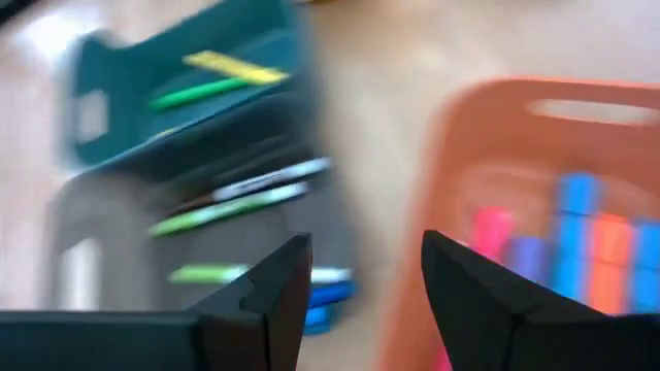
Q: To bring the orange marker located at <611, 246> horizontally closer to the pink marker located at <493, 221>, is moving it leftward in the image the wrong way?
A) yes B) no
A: B
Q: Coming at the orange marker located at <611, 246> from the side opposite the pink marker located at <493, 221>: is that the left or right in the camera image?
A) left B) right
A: B
